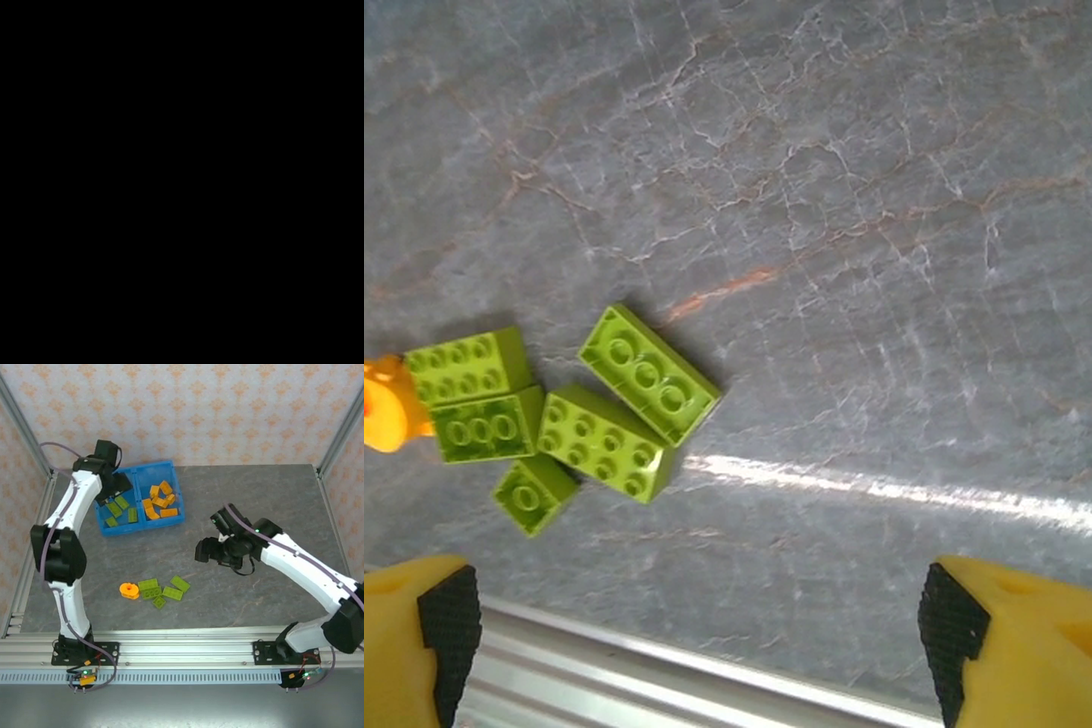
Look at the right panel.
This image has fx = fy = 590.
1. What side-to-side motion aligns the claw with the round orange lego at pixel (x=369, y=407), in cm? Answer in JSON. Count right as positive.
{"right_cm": -17.7}
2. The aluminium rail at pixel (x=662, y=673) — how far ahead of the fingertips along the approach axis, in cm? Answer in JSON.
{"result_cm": 14.5}
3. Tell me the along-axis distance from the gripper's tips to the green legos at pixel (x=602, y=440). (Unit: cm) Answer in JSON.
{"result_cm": 15.9}
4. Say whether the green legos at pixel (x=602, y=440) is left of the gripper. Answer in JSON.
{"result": true}
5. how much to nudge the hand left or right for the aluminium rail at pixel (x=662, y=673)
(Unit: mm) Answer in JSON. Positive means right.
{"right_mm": -19}
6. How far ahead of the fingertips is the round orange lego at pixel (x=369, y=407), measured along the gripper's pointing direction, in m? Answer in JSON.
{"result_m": 0.206}
